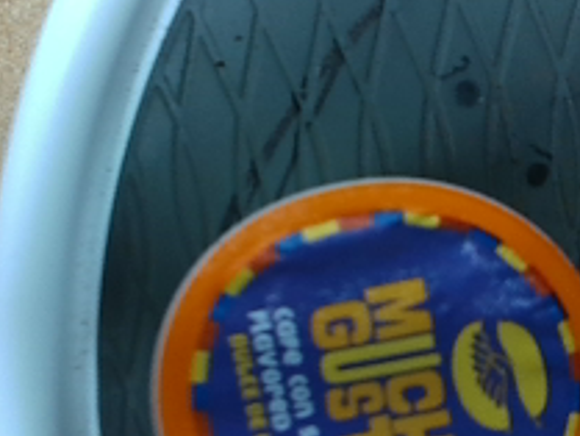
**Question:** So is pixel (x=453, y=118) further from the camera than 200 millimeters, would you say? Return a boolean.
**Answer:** False

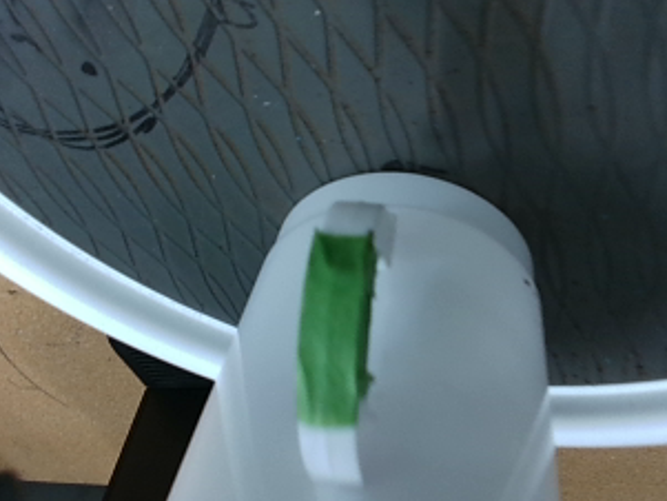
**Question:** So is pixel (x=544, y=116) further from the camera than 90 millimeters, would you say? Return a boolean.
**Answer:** True

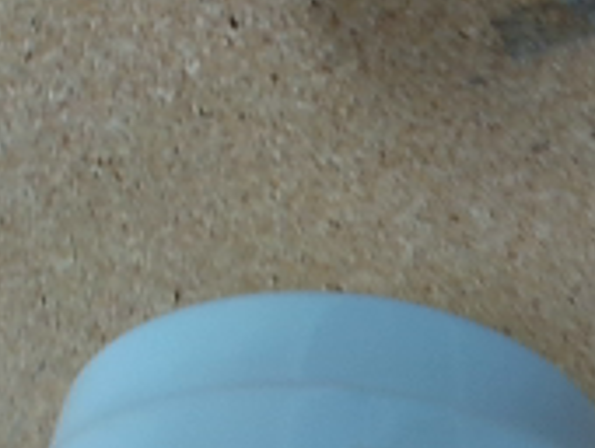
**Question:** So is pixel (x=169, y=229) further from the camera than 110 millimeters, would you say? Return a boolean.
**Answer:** True

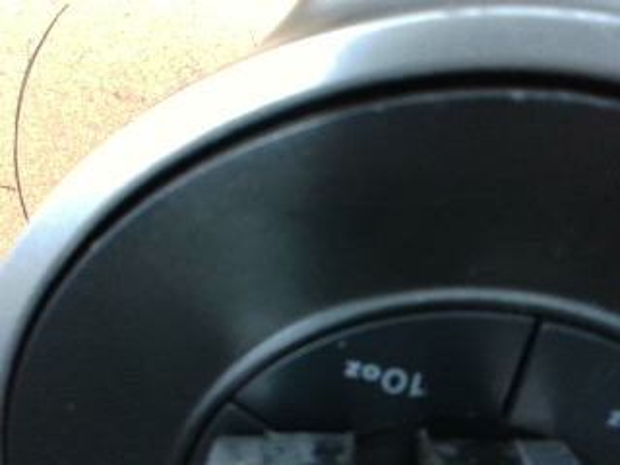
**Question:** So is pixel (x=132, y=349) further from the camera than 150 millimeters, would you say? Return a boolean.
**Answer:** False

